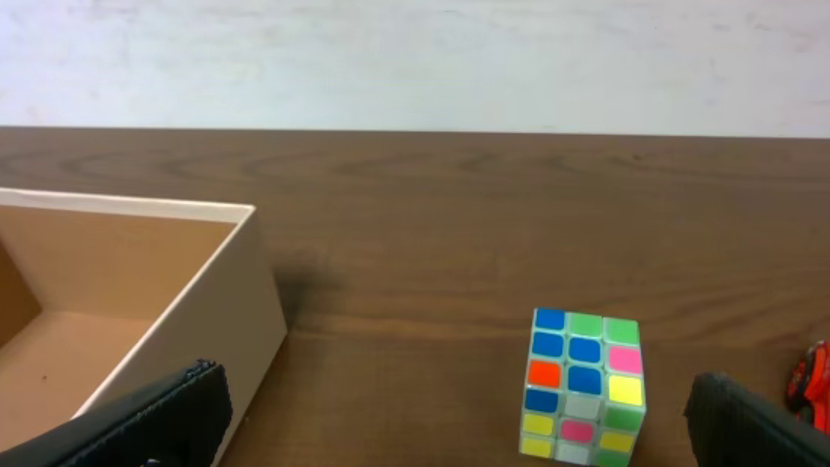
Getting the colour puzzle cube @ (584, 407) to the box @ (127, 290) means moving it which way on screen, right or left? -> left
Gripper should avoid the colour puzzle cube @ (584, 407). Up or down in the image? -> up
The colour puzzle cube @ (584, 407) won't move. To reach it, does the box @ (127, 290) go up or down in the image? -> down
